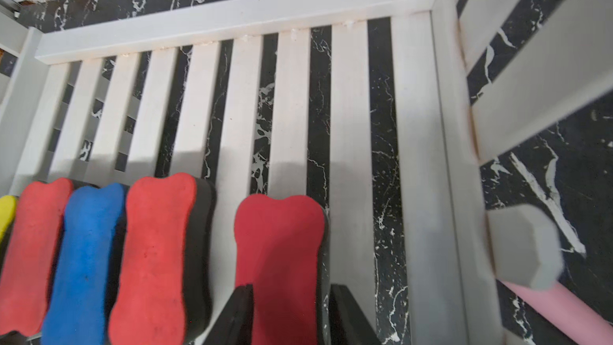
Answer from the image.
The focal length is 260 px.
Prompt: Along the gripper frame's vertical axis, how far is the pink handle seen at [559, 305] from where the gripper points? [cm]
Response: down: 8.1 centimetres

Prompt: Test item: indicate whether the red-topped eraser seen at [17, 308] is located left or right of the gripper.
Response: left

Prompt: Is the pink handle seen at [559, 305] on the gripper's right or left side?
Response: right

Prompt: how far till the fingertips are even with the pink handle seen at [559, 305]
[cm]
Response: around 5.5 centimetres

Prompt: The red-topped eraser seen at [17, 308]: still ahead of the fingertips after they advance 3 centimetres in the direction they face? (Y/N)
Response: N

